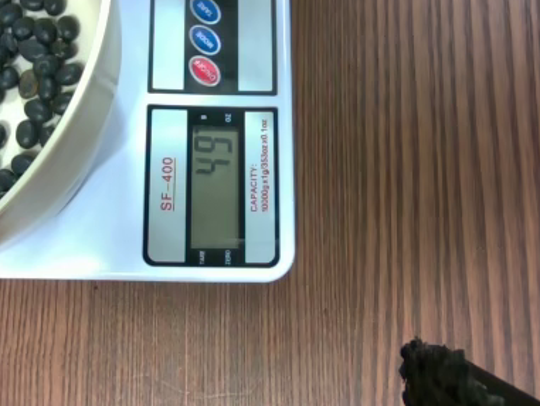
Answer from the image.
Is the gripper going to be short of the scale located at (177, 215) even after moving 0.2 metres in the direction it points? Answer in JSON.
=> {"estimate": false}
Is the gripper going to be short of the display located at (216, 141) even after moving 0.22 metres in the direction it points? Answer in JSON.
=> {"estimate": false}
